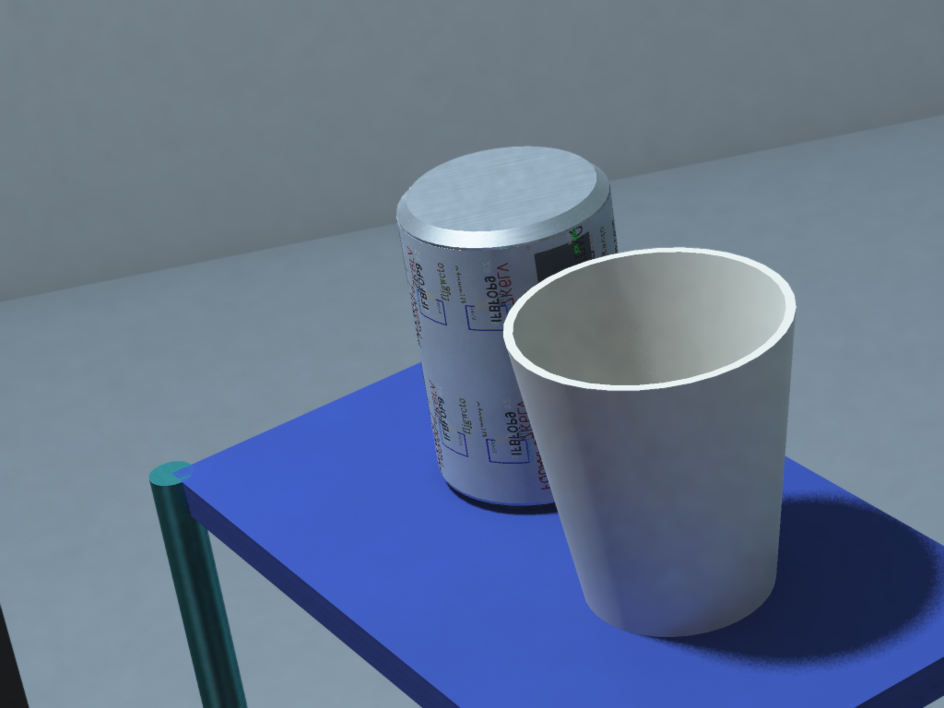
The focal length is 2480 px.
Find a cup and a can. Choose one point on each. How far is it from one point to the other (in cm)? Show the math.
Cup: pixel (664, 451), depth ≈ 74.9 cm
Can: pixel (470, 288), depth ≈ 82.8 cm
Difference across the image ≈ 7.8 cm
Depth difference = 82.8 − 74.9 = 7.9 cm
Distance = √(difference across the image² + depth difference²) = √(7.8² + 7.9²) = 11.1 cm
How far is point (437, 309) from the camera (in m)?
0.84
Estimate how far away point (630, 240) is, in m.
4.42
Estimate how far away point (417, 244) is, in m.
0.83
